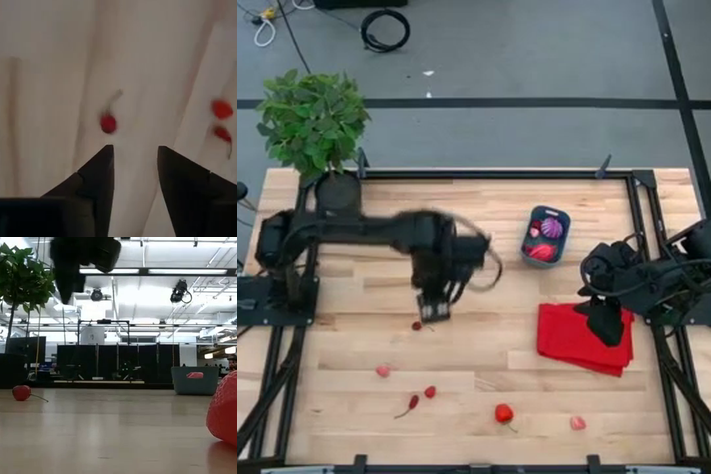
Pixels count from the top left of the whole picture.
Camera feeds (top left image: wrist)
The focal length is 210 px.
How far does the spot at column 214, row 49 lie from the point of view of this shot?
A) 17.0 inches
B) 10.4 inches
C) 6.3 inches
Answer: B
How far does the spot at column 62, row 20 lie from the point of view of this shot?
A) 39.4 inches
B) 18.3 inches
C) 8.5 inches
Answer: C
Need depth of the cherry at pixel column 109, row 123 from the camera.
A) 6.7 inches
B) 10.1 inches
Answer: B
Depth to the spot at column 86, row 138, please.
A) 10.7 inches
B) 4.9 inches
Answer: A
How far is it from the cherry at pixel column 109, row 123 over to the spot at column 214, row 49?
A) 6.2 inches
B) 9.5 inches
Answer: A
